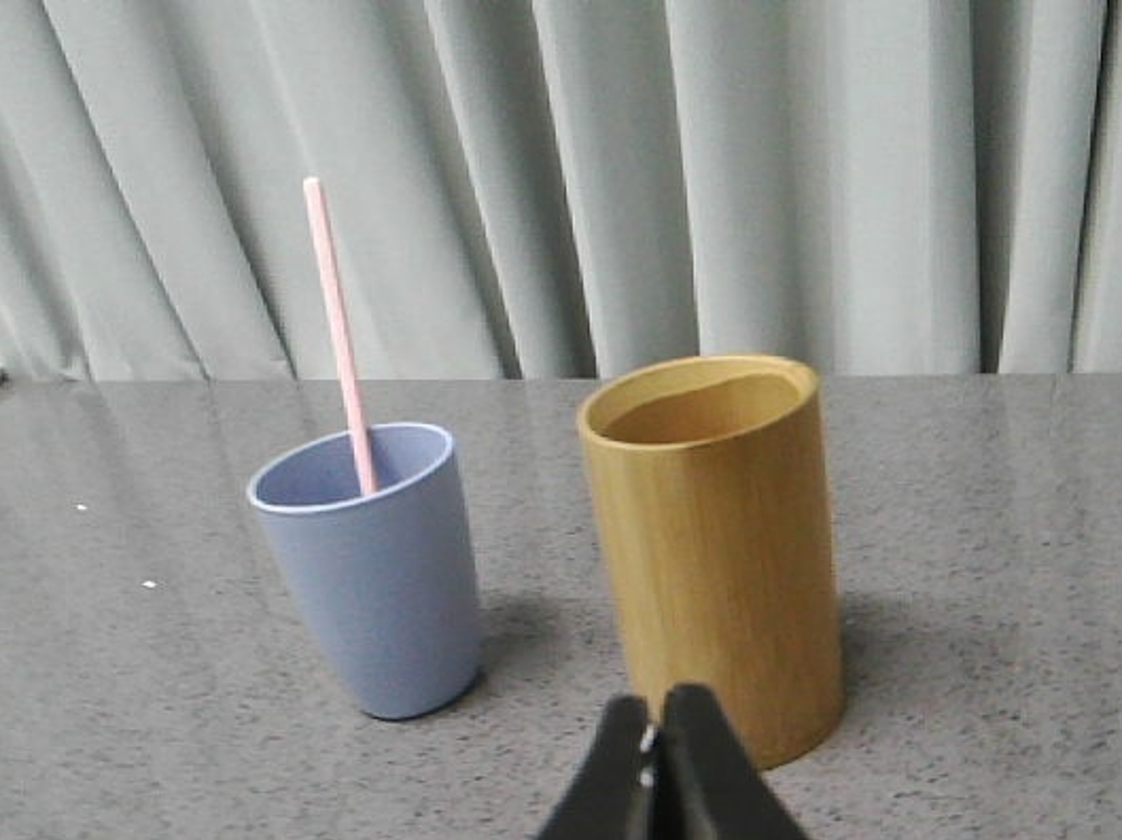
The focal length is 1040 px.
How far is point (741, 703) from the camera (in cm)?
35.3
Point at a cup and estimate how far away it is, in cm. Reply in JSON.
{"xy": [378, 567], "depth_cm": 38.2}
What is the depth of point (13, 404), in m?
0.933
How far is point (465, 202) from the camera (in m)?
0.766
